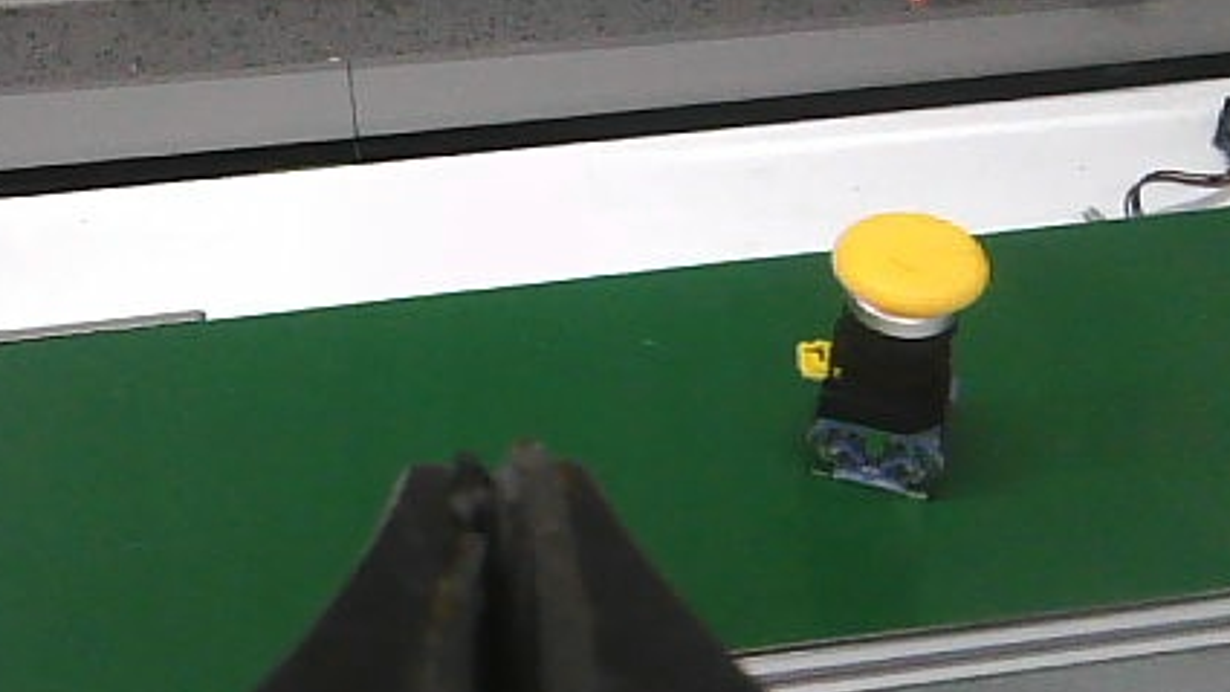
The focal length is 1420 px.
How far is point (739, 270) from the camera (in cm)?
47.0
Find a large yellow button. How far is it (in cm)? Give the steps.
Location: (904, 264)
Opposite edges: (834, 264), (988, 264)
Apparent size = 988 - 834 = 154 px
True size ~ 3.8 cm
Distance from the camera = focal length * true size / apparent size = 1420 * 3.8 / 154 = 35.0 cm
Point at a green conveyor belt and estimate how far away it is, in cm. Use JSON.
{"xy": [1188, 412], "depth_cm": 41.4}
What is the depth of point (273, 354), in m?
0.449
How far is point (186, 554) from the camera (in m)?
0.388
